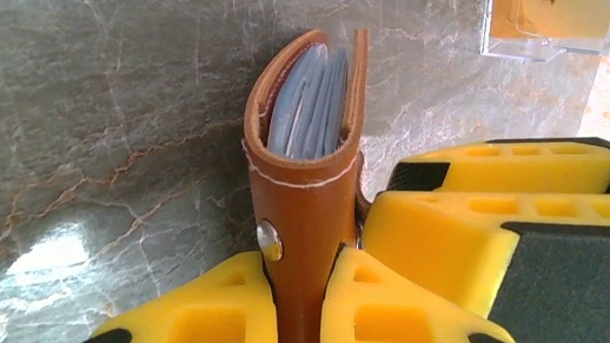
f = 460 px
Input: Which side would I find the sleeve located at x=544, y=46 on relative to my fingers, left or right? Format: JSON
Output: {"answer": "right"}
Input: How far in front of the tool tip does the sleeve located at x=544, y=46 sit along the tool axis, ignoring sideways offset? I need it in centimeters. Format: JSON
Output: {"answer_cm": 16.2}
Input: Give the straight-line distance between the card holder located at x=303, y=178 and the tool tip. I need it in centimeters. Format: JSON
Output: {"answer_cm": 3.8}
